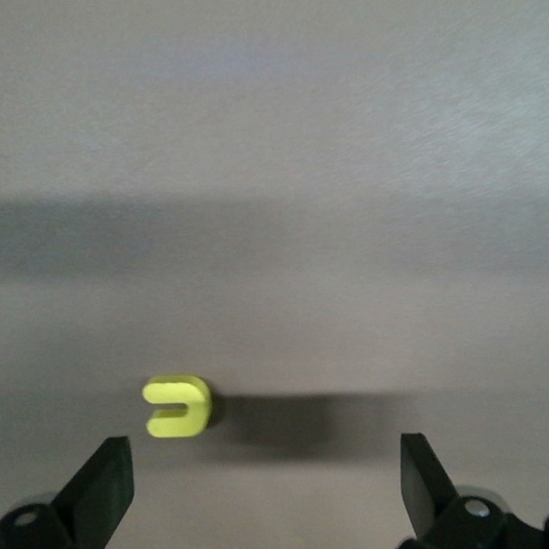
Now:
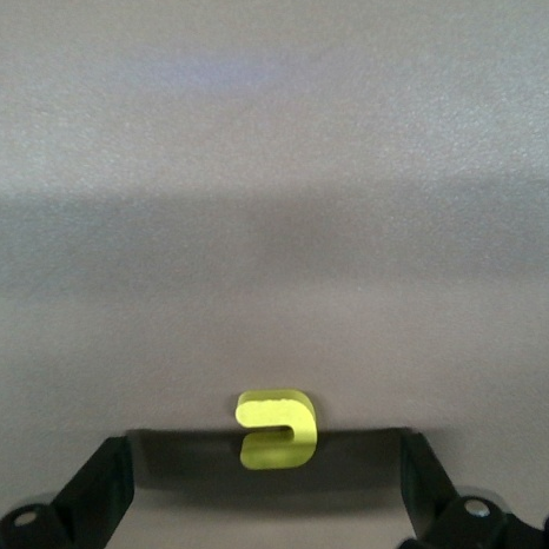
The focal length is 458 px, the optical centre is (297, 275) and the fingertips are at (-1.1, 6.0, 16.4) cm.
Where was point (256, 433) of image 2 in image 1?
[161, 409]
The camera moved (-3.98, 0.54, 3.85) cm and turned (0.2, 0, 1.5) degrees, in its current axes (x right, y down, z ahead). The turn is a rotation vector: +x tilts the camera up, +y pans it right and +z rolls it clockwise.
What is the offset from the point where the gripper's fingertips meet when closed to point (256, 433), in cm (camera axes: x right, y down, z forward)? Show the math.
In image 1: (161, 409)
Lens distortion: small
With the camera's turn undone = (161, 409) rotated by (-0.2, 0, -1.5) degrees = (164, 414)
Disparity in x = 164 - 256 = -92 px
Pixels from centre = 164 - 297 = -133 px
Depth = (focal length × move right - pixels from centre × move ahead) / disparity = (458 × (-3.98) - (-133) × 3.85) / (-92) = (-1822.84 - (-512.05)) / (-92) = -1310.79 / (-92) = 14.2 cm
Right of the camera = (x - centre x) × depth / focal length = (256 - 297) × 14.2 / 458 = -1.3 cm
Down from the camera = (y - centre y) × depth / focal length = (433 - 275) × 14.2 / 458 = 4.9 cm
From the fingertips = (right, down, depth) - fingertips = (-1.3, 4.9, 14.2) - (-1.1, 6.0, 16.4) = (-0.2, -1.1, -2.2) cm
If I closed now, would that point be between the fingertips? maybe
